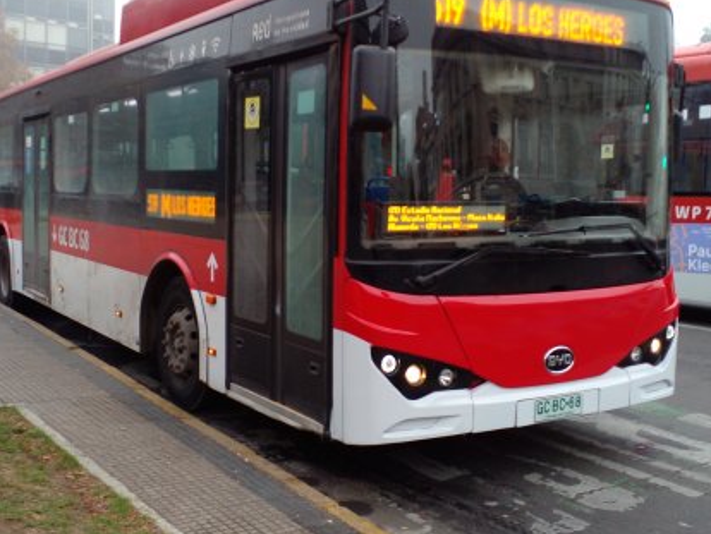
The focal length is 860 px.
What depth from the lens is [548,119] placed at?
516 centimetres

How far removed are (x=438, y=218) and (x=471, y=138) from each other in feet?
1.65

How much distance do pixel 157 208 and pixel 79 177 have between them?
2343mm

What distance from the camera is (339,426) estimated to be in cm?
498

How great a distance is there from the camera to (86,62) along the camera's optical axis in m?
9.10

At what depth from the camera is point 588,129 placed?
5.32 meters

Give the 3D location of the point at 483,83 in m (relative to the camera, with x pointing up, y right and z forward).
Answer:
(1.06, 0.73, 4.94)

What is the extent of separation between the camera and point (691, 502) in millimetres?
5256

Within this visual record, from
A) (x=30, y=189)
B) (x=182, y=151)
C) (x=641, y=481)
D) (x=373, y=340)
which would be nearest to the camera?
(x=373, y=340)

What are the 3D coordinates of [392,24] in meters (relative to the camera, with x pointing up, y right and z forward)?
(1.31, 0.20, 4.60)

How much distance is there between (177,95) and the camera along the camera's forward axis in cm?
692

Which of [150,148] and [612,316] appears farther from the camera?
[150,148]

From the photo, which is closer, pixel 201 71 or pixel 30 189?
pixel 201 71

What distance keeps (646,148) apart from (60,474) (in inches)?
164

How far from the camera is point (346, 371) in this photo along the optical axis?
4905 mm

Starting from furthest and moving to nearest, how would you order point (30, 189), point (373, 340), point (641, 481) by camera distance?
point (30, 189)
point (641, 481)
point (373, 340)

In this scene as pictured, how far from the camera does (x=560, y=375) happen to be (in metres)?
5.18

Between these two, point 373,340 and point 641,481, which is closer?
point 373,340

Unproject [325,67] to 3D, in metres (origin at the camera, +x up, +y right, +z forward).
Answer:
(1.18, -0.18, 5.04)

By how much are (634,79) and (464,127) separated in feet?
4.74

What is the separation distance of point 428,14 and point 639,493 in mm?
3153

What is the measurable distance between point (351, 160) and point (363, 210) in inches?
11.1

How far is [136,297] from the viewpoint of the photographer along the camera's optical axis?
773 cm
